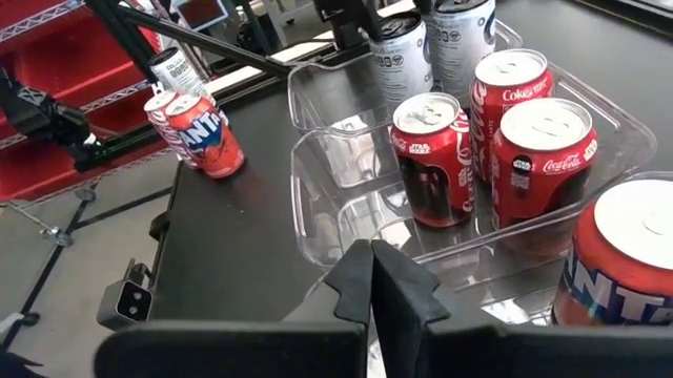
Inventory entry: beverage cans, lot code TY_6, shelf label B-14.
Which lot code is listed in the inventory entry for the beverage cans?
The lot code listed is TY_6.
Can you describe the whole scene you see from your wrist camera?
I see a dark tabletop with clear plastic bins holding red Coca-Cola cans and some silver-white cans. There are Fanta cans at the right edge and on the left side of the table. Red bins on wire shelving are visible in the background at the upper left.
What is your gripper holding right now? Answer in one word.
Nothing
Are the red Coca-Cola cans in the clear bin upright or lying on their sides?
Standing upright
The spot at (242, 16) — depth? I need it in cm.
279.2 cm
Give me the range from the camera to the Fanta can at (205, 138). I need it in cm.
48.4 cm
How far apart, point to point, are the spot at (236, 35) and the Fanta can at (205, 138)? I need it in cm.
264.4 cm
